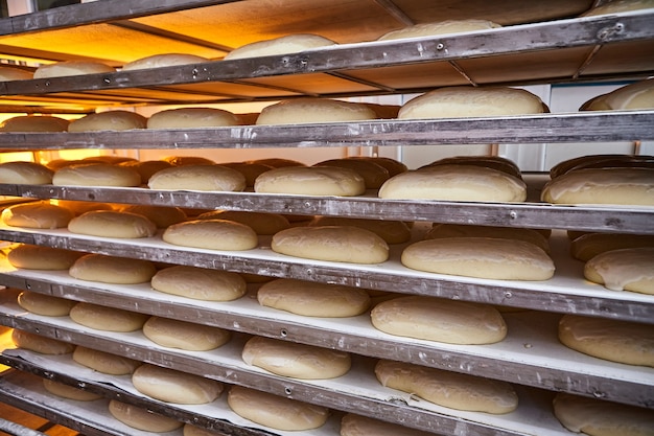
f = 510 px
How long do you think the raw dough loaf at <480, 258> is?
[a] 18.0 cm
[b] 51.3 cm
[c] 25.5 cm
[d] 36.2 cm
[c] 25.5 cm
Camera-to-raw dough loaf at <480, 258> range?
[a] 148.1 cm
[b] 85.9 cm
[b] 85.9 cm
